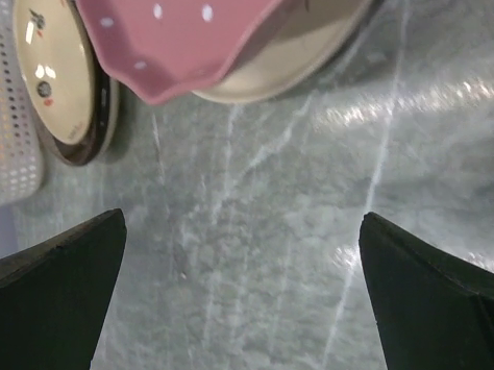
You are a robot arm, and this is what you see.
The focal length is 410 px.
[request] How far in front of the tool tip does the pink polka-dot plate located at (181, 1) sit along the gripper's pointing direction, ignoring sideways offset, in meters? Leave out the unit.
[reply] 0.102
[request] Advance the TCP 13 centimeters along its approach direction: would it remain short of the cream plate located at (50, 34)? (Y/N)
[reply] Y.
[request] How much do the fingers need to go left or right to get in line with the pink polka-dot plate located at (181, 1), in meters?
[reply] left 0.029
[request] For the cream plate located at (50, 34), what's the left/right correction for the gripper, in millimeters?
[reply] left 190
